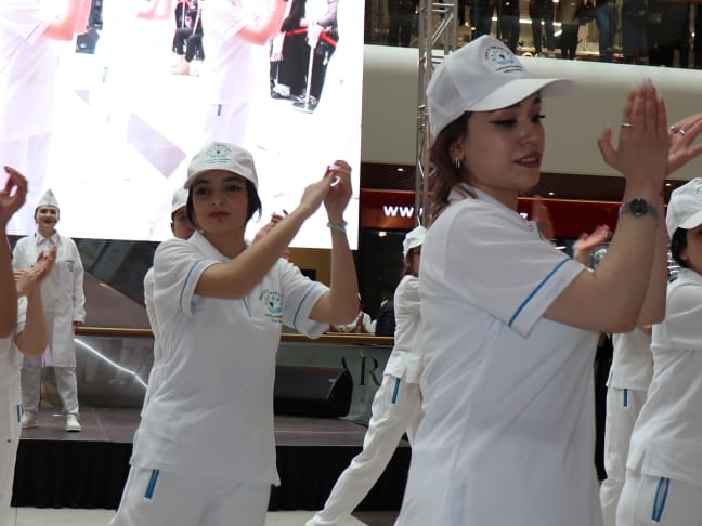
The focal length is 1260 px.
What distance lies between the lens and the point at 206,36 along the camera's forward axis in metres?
12.0

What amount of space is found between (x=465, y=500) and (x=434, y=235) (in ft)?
1.64

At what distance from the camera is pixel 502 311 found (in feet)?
7.47

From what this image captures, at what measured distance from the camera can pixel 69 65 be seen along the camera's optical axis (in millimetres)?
11729

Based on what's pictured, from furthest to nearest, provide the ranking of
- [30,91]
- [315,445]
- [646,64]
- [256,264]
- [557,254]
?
[646,64]
[30,91]
[315,445]
[256,264]
[557,254]

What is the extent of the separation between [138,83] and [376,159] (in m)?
3.67

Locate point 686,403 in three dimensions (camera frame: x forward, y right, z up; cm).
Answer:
(366, 96, -40)

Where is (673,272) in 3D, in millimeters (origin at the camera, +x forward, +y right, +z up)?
(3880, 980, -27)

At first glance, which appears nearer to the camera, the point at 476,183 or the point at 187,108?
the point at 476,183

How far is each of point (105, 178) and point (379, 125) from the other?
381 cm

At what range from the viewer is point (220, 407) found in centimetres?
337

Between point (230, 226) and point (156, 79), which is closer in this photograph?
point (230, 226)

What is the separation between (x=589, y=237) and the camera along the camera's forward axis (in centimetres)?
404

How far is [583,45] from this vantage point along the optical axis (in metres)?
14.5

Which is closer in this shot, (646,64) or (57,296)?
(57,296)

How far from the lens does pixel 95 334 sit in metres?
12.2

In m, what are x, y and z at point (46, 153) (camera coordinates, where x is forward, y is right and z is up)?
(11.63, -2.85, 1.03)

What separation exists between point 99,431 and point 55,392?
205 cm

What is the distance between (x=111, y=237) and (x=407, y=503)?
963cm

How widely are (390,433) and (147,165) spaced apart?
5835 mm

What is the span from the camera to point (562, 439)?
2.32 meters

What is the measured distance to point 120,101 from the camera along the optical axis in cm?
1181

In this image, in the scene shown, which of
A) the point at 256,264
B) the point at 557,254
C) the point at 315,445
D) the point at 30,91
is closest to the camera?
the point at 557,254
